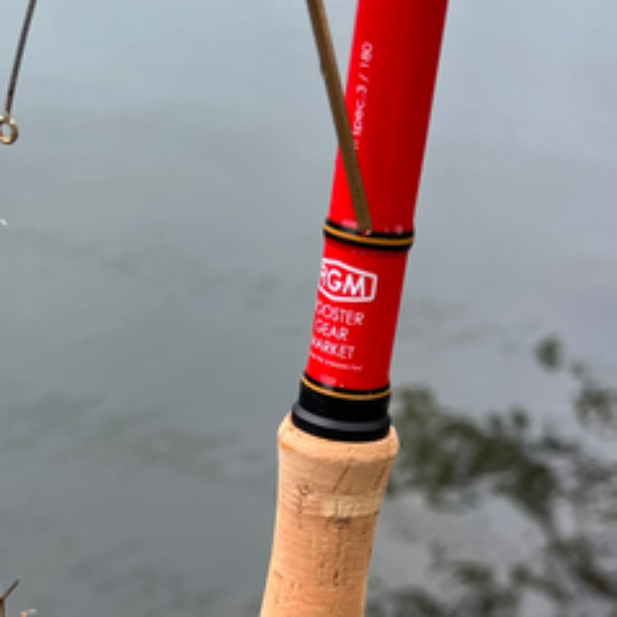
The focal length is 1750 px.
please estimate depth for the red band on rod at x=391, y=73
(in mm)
Roughly 347mm
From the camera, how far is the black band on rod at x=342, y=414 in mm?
Roughly 370mm
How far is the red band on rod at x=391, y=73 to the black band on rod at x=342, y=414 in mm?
Roughly 73mm
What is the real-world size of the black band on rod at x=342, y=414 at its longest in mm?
Roughly 20mm
